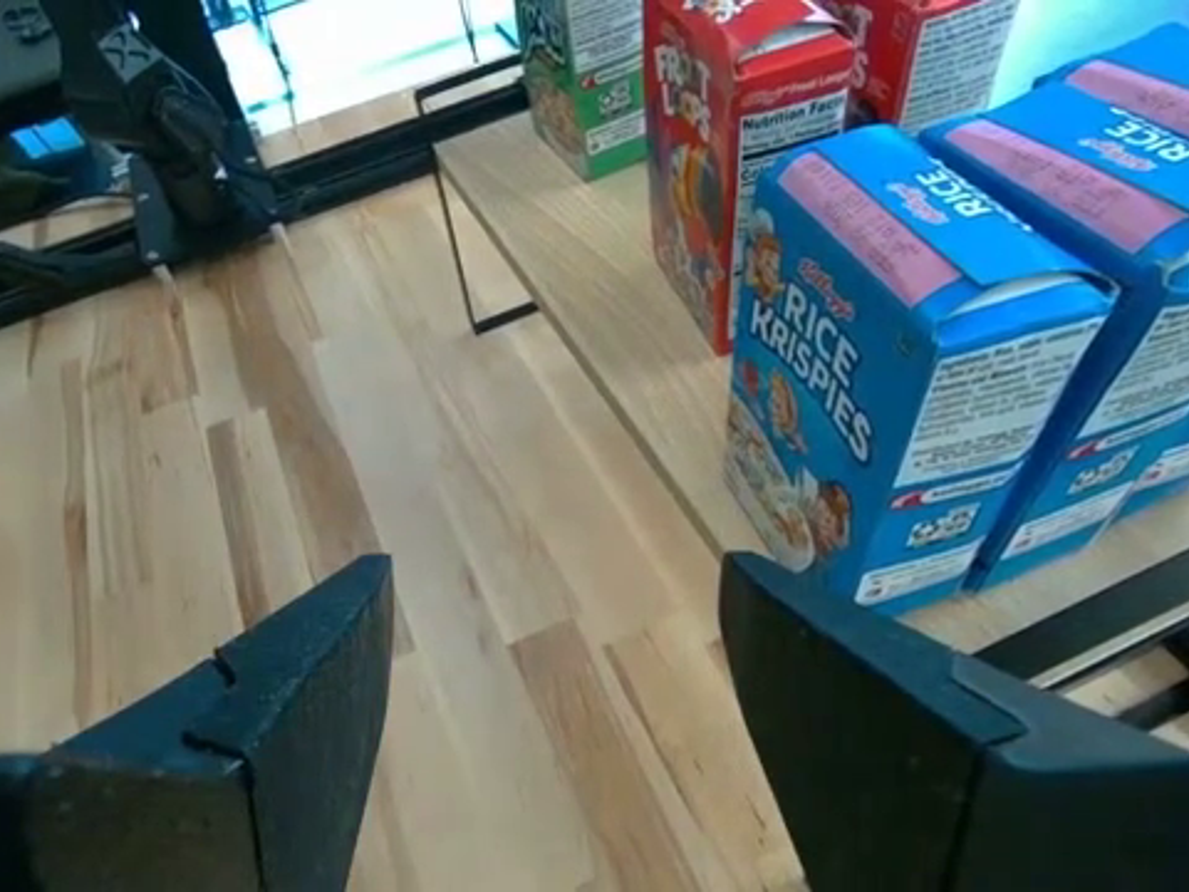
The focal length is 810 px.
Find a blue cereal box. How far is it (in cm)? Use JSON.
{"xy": [925, 313], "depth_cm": 15.5}
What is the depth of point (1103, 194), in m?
0.165
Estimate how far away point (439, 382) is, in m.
0.560
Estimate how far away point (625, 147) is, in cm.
41.8
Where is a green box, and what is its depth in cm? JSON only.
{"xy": [605, 53], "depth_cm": 37.8}
